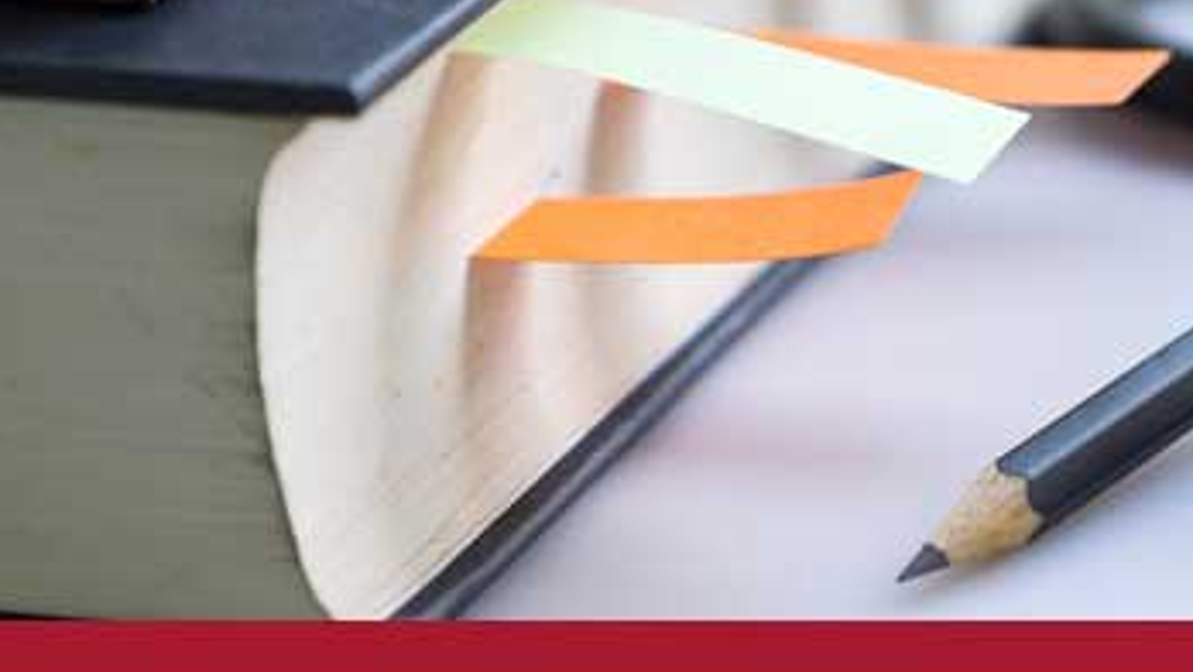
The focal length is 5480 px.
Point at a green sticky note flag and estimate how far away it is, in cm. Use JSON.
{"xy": [752, 84], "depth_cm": 49.8}
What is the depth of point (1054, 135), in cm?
59.2
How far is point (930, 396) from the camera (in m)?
0.527
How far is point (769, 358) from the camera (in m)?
0.538
